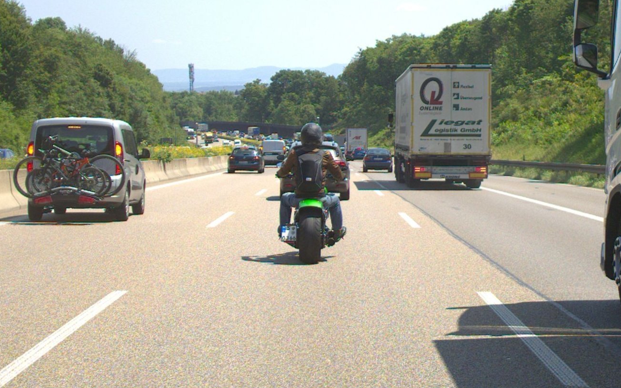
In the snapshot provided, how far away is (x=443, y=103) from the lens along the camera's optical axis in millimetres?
51299

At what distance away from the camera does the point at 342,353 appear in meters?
11.4

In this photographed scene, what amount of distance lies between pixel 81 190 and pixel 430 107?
25.3 metres

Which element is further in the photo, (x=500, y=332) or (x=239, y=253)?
(x=239, y=253)

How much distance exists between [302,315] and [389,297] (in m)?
1.78

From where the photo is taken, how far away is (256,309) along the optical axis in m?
14.1

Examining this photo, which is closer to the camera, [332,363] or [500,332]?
[332,363]

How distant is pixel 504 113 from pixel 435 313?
123ft

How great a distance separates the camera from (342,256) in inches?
806

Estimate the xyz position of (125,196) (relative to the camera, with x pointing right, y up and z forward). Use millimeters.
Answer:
(-3163, -38, 28050)

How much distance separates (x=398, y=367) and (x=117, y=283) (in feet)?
21.2

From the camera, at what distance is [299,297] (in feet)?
49.8

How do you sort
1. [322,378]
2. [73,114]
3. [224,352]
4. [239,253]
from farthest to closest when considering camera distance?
1. [73,114]
2. [239,253]
3. [224,352]
4. [322,378]

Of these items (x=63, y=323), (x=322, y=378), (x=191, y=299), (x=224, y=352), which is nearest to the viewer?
(x=322, y=378)

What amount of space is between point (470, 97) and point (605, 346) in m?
39.8

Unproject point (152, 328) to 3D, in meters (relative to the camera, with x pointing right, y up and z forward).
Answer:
(-1.22, -1.03, 12.71)

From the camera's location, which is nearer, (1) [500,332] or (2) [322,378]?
(2) [322,378]

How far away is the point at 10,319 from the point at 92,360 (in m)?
2.58

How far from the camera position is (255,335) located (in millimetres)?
12354

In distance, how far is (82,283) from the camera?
54.2ft

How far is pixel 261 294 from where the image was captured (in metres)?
15.6

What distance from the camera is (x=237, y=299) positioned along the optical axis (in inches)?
593

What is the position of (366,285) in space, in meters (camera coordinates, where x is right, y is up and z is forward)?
(0.56, -0.91, 16.37)
